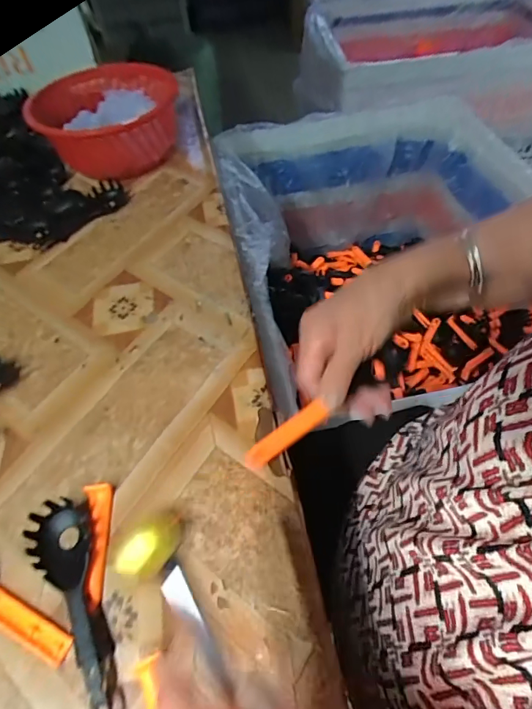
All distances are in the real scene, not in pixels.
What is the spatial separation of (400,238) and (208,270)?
1.029 meters

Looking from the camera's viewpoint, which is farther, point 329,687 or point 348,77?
point 348,77

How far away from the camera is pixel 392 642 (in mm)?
256

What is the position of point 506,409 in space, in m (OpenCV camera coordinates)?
(0.116, 0.027, 0.207)

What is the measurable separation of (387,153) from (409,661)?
1.227 m

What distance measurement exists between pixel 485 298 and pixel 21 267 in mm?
460

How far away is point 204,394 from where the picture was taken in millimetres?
349

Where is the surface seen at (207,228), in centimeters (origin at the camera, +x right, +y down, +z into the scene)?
(-6.5, -14.1, 47.7)

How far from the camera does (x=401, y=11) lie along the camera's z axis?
6.713ft

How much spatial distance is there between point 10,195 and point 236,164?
0.599 meters

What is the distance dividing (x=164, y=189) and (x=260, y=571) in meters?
0.451

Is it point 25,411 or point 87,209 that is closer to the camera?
point 25,411

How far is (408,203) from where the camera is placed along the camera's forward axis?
1.228 m

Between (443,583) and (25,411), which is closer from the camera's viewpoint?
(443,583)

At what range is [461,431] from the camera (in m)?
0.244

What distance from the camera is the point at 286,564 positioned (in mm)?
271

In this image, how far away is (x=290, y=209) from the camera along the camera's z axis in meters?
1.222

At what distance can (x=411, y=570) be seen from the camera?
26.1 cm

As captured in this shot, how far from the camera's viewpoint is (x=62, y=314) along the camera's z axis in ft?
1.350

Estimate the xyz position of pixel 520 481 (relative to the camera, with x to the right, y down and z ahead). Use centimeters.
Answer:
(11.2, 5.6, 18.8)

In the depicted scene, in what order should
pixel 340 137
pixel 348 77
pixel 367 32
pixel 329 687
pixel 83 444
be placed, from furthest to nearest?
pixel 367 32, pixel 348 77, pixel 340 137, pixel 83 444, pixel 329 687

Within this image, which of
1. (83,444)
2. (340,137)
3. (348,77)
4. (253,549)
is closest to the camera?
(253,549)

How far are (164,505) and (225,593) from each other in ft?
0.233
